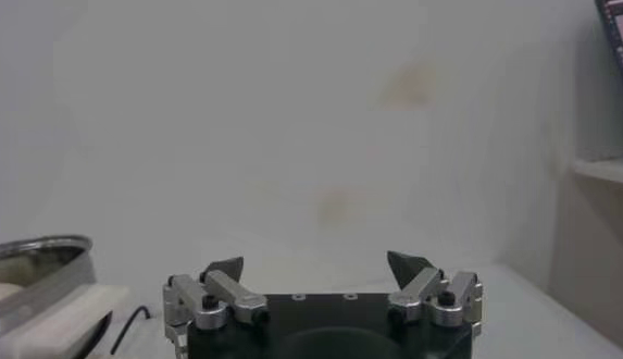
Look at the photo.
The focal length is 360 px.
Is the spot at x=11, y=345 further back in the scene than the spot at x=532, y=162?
No.
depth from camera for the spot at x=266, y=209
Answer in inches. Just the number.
23.5
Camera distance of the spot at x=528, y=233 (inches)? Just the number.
24.9
